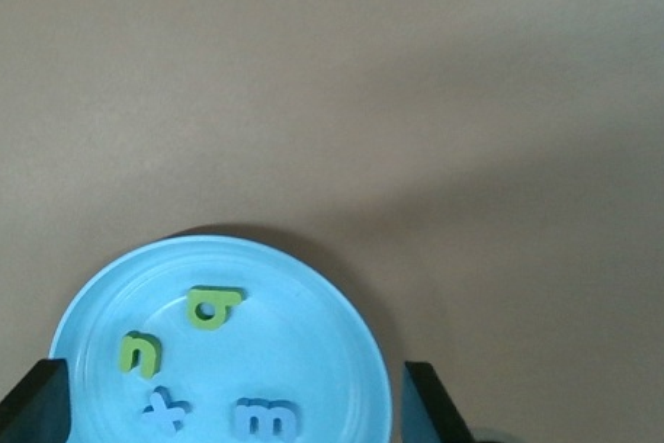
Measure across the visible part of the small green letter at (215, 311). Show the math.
Real size ≈ 2.5 cm
Edge pixels: (215, 288), (215, 328)
Size in the image = 328 − 288 = 40 px
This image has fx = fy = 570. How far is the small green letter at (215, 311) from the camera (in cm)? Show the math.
Depth = focal length × real size ÷ size in the image = 570 × 2.5 ÷ 40 = 35.6 cm
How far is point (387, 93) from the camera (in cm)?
31.2
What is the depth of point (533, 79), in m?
0.302
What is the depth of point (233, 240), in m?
0.304
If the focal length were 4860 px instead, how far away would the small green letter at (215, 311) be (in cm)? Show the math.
Depth = focal length × real size ÷ size in the image = 4860 × 2.5 ÷ 40 = 303.8 cm
